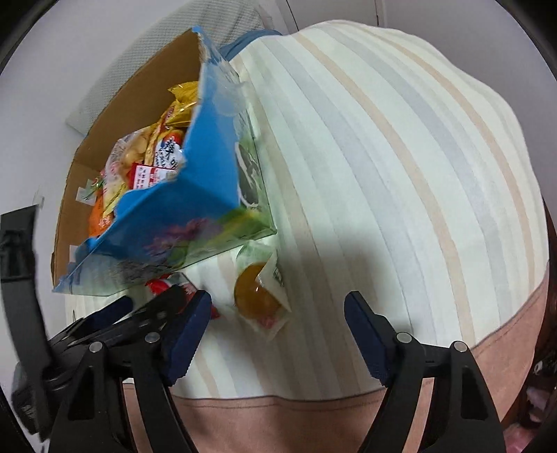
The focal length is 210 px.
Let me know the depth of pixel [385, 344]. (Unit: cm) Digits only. 6.4
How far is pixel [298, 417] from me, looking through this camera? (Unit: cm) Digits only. 13.6
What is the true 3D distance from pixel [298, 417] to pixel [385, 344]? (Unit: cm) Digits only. 13.9
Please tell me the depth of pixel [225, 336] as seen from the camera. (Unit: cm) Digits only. 17.5
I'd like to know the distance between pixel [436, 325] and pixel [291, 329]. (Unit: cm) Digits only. 11.0
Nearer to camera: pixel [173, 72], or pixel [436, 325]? pixel [436, 325]
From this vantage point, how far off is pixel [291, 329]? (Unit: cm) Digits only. 15.6
